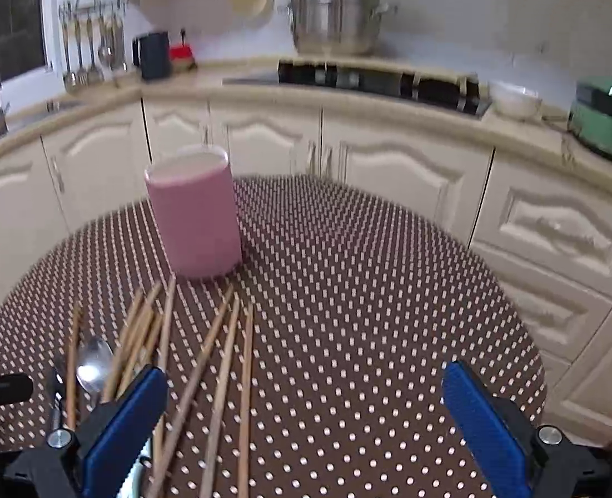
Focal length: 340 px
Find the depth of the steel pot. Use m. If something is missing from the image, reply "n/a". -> ~0.828 metres
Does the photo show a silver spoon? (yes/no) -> yes
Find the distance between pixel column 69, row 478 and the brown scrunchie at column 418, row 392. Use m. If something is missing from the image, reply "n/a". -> n/a
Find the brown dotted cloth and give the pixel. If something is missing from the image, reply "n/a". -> column 359, row 315
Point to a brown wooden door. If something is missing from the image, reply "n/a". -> n/a
